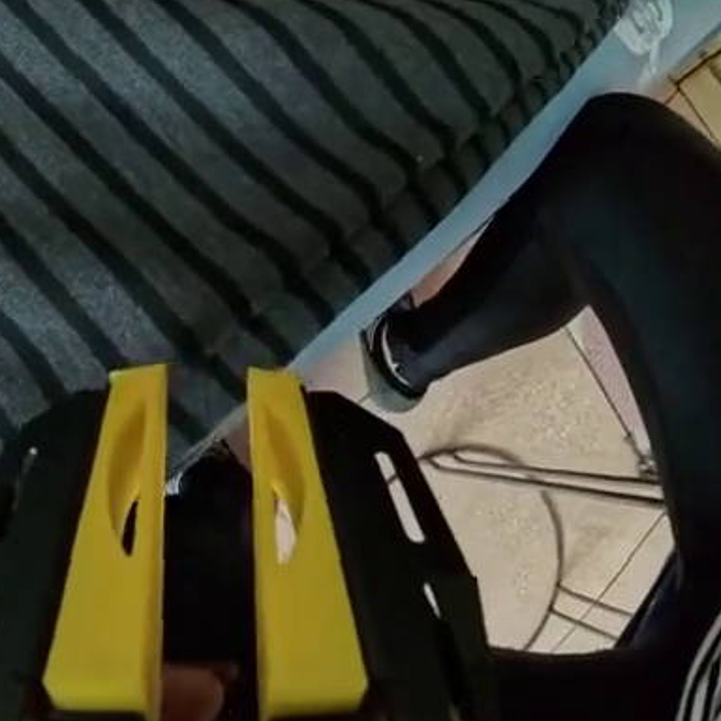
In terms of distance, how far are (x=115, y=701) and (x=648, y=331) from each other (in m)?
0.401

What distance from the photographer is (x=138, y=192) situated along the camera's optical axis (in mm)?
215

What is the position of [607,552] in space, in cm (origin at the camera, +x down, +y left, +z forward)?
(40.3, -56.7, 108.9)

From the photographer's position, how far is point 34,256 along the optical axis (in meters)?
0.192

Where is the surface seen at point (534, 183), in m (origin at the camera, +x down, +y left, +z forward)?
(-0.146, -0.150, 0.429)

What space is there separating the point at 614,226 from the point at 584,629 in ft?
3.357

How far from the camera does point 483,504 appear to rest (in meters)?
0.989

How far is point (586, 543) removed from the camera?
107.3 cm

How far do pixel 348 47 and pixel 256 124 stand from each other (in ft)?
0.241

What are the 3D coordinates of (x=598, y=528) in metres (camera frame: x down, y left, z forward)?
(0.344, -0.530, 1.080)

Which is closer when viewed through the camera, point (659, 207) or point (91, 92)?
point (91, 92)

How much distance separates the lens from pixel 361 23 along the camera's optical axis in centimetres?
26.6

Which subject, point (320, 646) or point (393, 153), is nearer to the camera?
point (320, 646)

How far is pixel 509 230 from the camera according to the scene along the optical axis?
0.482 metres

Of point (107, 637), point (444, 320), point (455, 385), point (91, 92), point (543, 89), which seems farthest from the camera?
point (455, 385)

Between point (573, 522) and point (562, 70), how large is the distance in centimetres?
94.3

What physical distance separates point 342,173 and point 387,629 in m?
0.226

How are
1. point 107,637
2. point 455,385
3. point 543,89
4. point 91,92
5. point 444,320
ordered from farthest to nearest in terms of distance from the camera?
point 455,385
point 444,320
point 543,89
point 91,92
point 107,637

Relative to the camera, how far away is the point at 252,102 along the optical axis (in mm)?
240

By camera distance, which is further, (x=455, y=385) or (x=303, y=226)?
(x=455, y=385)

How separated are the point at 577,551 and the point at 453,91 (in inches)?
40.95

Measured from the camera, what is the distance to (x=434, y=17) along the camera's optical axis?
28.4 centimetres

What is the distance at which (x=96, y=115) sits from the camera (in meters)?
0.213
